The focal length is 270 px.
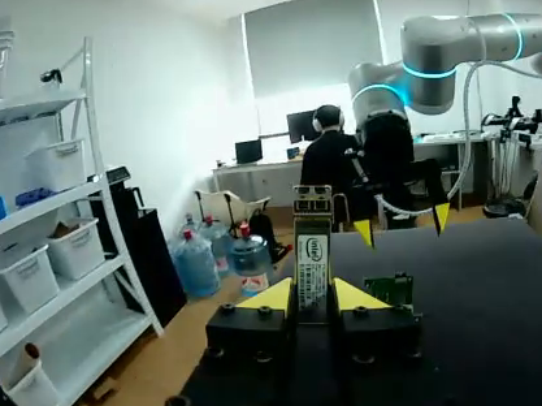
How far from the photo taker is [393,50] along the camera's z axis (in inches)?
95.86

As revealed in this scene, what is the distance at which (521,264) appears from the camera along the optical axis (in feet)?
1.29

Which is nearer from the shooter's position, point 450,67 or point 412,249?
point 450,67

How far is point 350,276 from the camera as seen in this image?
580 millimetres

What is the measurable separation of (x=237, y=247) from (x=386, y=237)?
122.7 cm

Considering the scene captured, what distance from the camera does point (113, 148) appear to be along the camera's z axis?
179.3 cm

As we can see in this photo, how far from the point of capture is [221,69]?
121.73 inches

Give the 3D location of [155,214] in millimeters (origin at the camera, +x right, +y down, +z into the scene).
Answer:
(-759, 83, 1680)

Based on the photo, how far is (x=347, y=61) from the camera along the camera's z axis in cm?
266.5

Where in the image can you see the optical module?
(311, 250)

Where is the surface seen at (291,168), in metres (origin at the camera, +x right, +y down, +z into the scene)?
(0.252, -0.421, 3.321)

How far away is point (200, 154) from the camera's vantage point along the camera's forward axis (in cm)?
279.3

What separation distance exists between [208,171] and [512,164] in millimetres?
3037

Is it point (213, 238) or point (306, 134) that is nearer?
point (213, 238)

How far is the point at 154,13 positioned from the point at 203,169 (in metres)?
1.70

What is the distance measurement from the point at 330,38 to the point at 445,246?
2866 mm

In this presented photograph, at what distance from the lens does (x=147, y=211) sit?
1.70 m

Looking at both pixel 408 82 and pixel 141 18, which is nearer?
pixel 408 82
